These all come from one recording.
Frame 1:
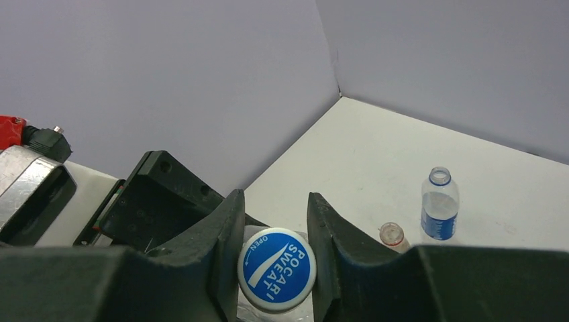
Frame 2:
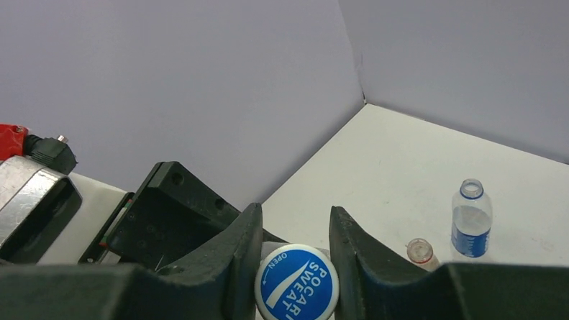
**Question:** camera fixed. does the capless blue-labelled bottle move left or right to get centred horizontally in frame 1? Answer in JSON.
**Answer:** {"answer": "left"}

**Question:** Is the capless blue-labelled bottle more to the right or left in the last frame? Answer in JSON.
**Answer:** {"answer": "right"}

